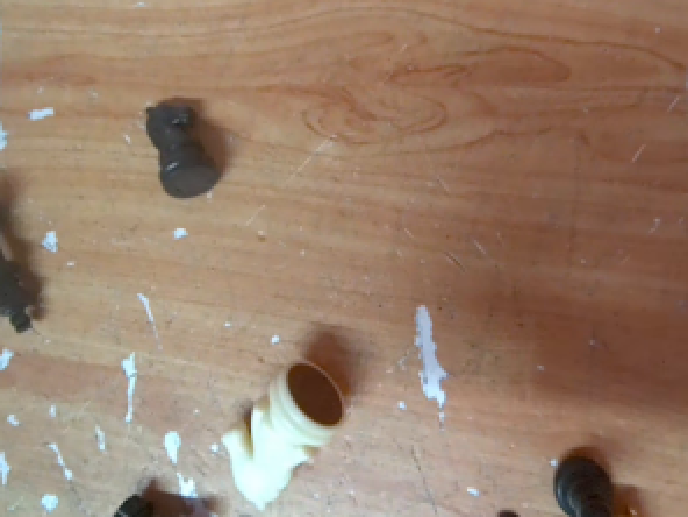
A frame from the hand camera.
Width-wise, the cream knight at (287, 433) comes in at one inch.
